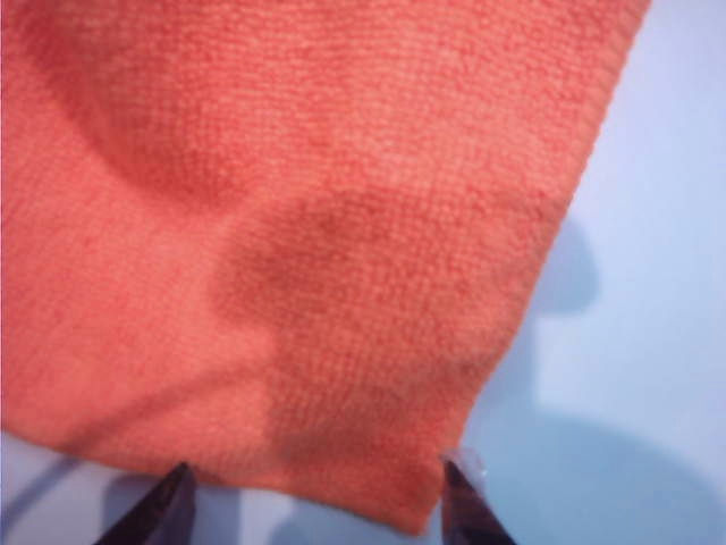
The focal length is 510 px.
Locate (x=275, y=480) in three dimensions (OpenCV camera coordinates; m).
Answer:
(-0.020, 0.044, 0.108)

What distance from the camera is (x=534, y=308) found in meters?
0.117

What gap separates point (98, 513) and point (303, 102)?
9.7cm

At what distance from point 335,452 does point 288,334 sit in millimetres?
27

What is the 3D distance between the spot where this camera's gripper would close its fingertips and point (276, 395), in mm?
17

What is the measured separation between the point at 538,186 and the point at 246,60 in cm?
5.8

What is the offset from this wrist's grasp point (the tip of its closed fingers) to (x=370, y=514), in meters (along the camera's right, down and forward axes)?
(0.009, 0.015, 0.015)

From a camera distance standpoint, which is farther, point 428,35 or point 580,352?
point 580,352

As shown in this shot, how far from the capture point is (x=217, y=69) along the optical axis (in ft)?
0.304

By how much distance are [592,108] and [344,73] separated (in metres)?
0.045

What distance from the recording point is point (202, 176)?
10.1cm

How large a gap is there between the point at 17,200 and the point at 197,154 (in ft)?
0.137

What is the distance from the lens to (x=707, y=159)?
0.390ft

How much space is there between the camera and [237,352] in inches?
4.12

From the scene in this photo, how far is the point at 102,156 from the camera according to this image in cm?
10.6

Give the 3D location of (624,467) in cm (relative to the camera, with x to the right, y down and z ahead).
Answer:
(5.8, 4.5, 11.8)

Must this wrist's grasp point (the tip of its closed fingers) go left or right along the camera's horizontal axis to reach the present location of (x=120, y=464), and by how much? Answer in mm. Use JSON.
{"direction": "left", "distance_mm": 42}

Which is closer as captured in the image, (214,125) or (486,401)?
(214,125)

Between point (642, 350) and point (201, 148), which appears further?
point (642, 350)

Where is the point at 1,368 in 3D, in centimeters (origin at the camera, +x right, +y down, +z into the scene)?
(-7.4, 2.0, 10.4)

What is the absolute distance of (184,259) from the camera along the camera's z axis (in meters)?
0.108

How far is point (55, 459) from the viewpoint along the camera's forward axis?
11.2 cm

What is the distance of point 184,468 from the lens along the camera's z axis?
0.294 feet

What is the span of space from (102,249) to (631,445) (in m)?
0.124
